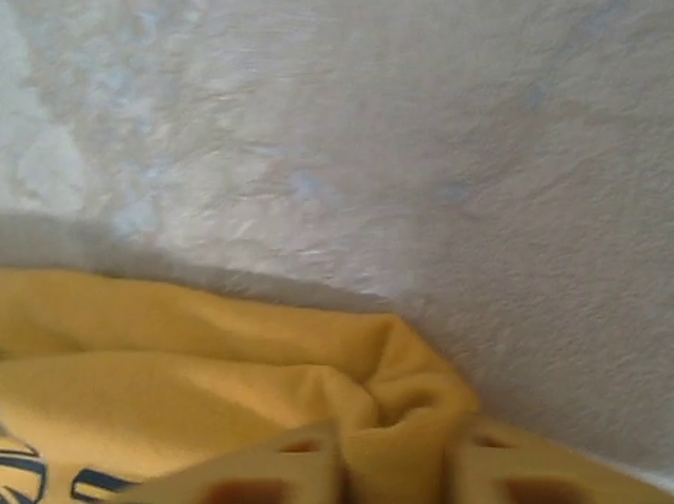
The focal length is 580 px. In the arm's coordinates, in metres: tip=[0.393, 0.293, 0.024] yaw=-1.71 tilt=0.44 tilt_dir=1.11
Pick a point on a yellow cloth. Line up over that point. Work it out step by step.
Yellow cloth: pixel (79, 383)
Spot straight below the gripper: (399, 440)
Gap right in the image ≈ -0.073 m
Gap up in the image ≈ -0.007 m, after correcting for the viewing angle (in raw pixels, the point is above the landing spot)
Image right, in the arm's axes = (cos(yaw), sin(yaw)) = (cos(-1.71), sin(-1.71)) = (-0.139, -0.990)
Image up, in the arm's axes = (-sin(yaw), cos(yaw)) = (0.990, -0.139)
Move = gap right × image right + gap up × image up = -0.073 × (-0.139, -0.990) + (-0.007) × (0.990, -0.139) = (0.003, 0.073) m
Target = tip + move = (0.393, 0.293) + (0.003, 0.073) = (0.396, 0.366) m
Length of the move = √(0.003² + 0.073²) = 0.073 m
Lined up before the move (within 0.02 m)? 0.073 ≥ 0.02, so no
